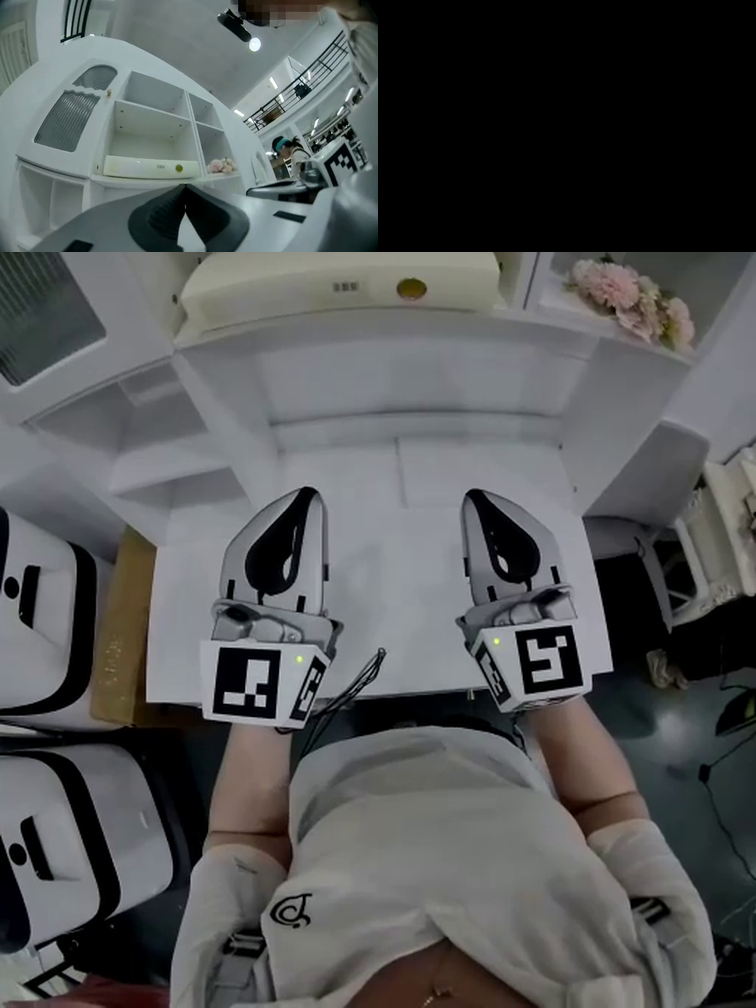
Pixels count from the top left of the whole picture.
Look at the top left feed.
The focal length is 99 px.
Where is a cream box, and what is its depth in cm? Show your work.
Location: (150, 167)
Endpoints: (151, 179), (152, 159)
Span in pixels = √((152 - 151)² + (179 - 159)²) = 20 px
Actual span ≈ 6.2 cm
Depth = focal length × actual span / span in pixels = 99 × 6.2 / 20 = 30.7 cm
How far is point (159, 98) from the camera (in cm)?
72.9
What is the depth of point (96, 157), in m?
0.246
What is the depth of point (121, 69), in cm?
46.8
